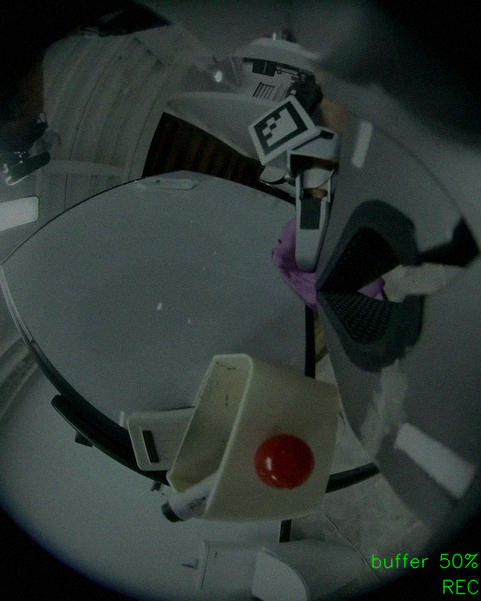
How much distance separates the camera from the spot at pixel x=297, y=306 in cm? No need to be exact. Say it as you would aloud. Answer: Thirty centimetres
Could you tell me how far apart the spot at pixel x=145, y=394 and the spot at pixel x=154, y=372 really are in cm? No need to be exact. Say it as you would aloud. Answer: Three centimetres
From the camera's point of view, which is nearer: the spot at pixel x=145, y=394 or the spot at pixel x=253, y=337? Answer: The spot at pixel x=145, y=394
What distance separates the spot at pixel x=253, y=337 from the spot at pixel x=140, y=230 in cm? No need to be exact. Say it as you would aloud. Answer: Thirty-seven centimetres
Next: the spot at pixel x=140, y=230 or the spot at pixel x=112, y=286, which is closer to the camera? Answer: The spot at pixel x=112, y=286
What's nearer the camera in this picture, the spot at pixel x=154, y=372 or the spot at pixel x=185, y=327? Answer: The spot at pixel x=154, y=372
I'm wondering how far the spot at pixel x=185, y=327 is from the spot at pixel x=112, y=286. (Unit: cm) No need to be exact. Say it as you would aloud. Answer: Sixteen centimetres
